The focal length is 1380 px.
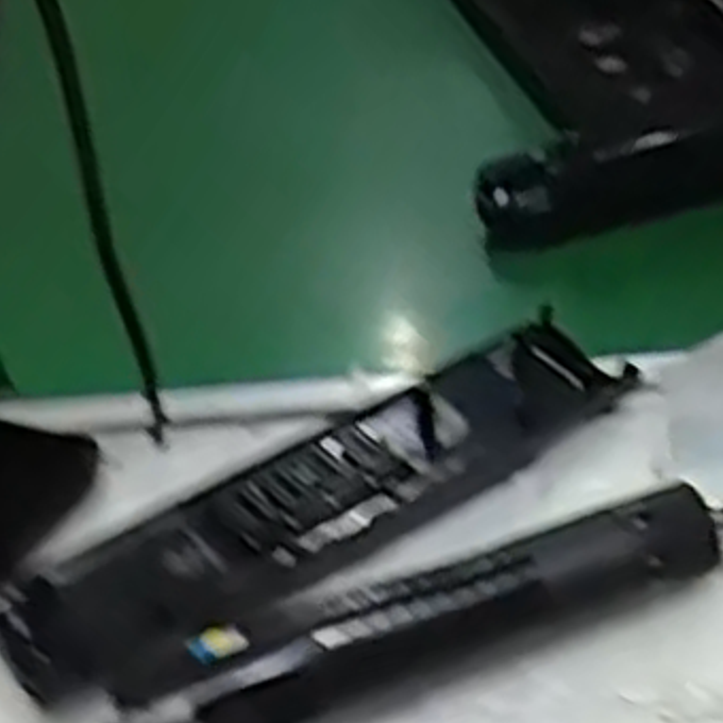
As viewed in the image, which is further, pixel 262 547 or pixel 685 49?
pixel 685 49

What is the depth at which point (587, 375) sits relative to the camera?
0.54 metres

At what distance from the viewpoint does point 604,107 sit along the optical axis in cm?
73.8

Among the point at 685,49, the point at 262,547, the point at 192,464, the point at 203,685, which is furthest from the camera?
the point at 685,49

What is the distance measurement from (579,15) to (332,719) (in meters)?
0.50

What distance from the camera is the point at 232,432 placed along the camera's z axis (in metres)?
0.55

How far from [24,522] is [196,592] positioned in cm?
7.4

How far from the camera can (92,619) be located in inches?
18.37

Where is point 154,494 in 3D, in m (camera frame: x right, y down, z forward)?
(-0.078, 0.050, 0.520)

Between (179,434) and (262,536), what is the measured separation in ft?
0.24

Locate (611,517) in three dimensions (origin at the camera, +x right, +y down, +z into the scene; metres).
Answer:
(0.079, 0.050, 0.434)

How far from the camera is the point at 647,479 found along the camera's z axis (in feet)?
1.58

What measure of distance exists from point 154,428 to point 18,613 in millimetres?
101

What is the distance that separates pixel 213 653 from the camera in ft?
1.34

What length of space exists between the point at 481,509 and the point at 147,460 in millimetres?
135

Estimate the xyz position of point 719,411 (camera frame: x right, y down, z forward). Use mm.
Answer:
(135, 19, 515)

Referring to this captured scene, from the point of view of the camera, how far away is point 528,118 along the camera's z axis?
2.411 ft

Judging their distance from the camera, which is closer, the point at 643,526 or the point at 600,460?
the point at 643,526

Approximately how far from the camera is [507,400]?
1.741 ft

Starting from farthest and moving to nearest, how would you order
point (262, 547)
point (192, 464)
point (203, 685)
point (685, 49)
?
point (685, 49), point (192, 464), point (262, 547), point (203, 685)

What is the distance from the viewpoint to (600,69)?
0.74 m

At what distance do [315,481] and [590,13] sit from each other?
394 mm
